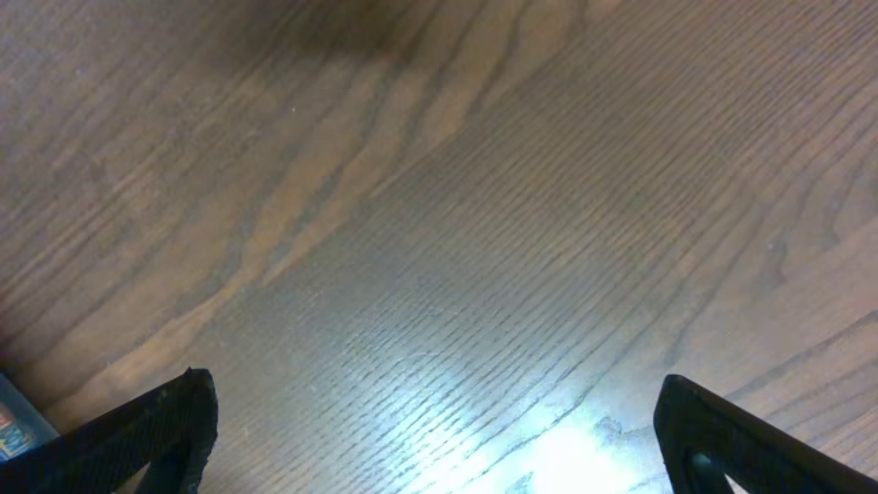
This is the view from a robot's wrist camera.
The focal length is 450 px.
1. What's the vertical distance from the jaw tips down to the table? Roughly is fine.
15 cm
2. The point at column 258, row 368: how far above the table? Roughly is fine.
0 cm
